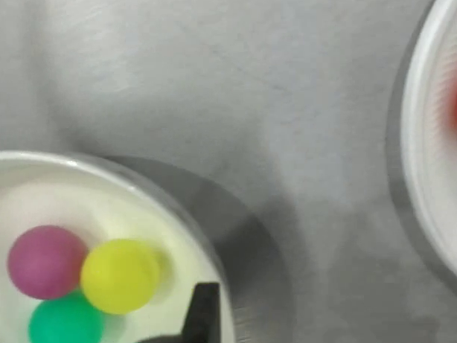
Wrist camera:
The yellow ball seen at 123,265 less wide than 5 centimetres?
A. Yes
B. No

A.

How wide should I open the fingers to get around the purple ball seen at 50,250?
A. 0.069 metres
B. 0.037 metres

B.

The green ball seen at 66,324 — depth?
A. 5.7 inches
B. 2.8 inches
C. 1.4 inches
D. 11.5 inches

D.

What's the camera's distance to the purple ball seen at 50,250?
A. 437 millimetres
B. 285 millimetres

B.

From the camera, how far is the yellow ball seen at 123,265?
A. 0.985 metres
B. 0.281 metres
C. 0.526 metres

B.

